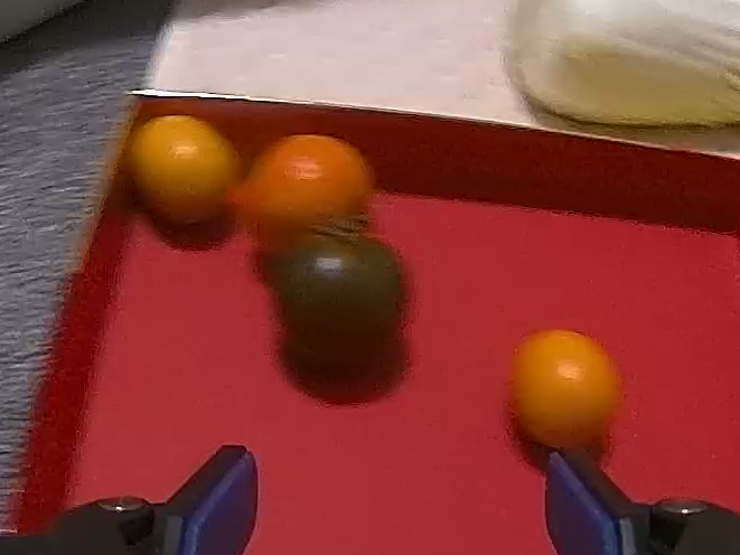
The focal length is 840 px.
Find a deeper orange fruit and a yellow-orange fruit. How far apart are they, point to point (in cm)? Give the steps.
Deeper orange fruit: at (307, 181), depth ≈ 24.9 cm
Yellow-orange fruit: at (183, 163), depth ≈ 26.1 cm
Difference in the image plane ≈ 4.3 cm
Depth difference = 26.1 − 24.9 = 1.2 cm
Straight-line distance = √(difference in the image plane² + depth difference²) = √(4.3² + 1.2²) = 4.5 cm
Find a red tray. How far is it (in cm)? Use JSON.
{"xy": [685, 463], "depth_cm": 24.5}
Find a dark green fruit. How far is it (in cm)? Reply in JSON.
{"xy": [343, 290], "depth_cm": 22.7}
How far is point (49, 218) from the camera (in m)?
0.276
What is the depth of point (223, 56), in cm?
34.4
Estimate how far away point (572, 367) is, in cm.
22.9
